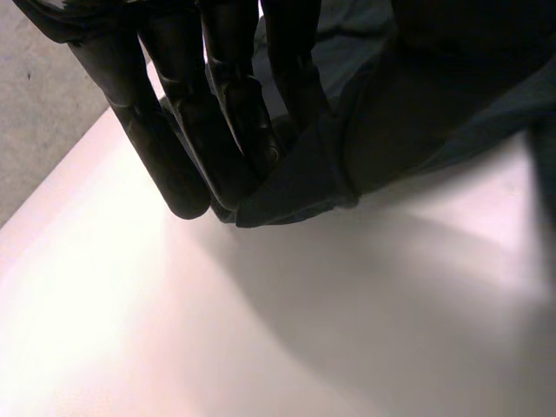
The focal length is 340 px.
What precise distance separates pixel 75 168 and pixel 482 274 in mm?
498

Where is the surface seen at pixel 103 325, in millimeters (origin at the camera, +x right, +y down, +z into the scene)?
(-141, 92, 272)

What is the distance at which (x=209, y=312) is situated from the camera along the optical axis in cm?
23.0

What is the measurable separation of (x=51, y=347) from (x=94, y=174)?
218mm

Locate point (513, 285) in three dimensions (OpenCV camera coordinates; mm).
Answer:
(116, 37, 167)

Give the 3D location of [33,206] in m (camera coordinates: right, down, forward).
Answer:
(-0.350, -0.007, 0.481)

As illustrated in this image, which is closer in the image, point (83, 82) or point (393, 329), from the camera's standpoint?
point (393, 329)

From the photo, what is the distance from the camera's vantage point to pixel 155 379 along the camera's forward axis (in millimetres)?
222

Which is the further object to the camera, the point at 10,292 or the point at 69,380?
the point at 10,292

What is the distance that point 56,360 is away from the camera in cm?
28.0

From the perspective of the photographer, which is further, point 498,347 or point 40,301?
point 40,301

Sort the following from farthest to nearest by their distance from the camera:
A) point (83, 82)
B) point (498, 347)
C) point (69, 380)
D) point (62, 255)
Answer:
1. point (83, 82)
2. point (62, 255)
3. point (69, 380)
4. point (498, 347)

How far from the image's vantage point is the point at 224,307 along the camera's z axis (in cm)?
22.6

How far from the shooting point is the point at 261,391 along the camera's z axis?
0.611ft

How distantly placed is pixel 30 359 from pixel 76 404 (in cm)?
9.0

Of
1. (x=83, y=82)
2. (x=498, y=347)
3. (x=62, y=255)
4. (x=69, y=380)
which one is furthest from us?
(x=83, y=82)

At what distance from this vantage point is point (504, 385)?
14.9cm

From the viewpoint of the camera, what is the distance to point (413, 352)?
16.9 cm

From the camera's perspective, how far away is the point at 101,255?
0.325 meters

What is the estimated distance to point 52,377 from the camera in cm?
27.0

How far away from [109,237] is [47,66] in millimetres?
317

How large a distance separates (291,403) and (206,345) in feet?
0.224

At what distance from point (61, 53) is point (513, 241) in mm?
584
